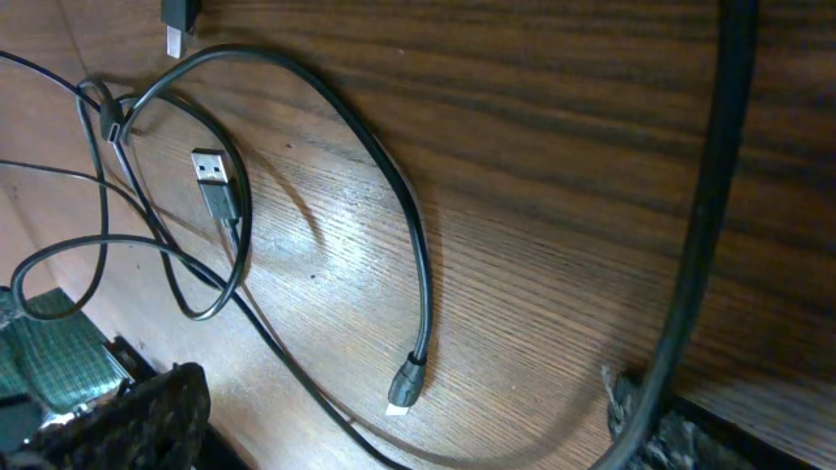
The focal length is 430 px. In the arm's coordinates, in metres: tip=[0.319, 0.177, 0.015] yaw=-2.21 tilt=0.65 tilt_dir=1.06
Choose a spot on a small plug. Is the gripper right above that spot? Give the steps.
Small plug: at (408, 383)
Going straight down, the gripper lands at: (479, 319)
Offset right in the image ≈ -0.021 m
Offset up in the image ≈ -0.036 m
Image right, in the arm's axes = (cos(yaw), sin(yaw)) = (cos(-2.21), sin(-2.21)) = (-0.597, -0.803)
Image up, in the arm's axes = (-sin(yaw), cos(yaw)) = (0.803, -0.597)
Move = offset right × image right + offset up × image up = -0.021 × (-0.597, -0.803) + (-0.036) × (0.803, -0.597) = (-0.016, 0.038) m
Target = tip + move = (0.319, 0.177) + (-0.016, 0.038) = (0.303, 0.215) m
Length of the move = √((-0.016)² + 0.038²) = 0.041 m
Lined up (within 0.02 m)? 0.041 ≥ 0.02, so no
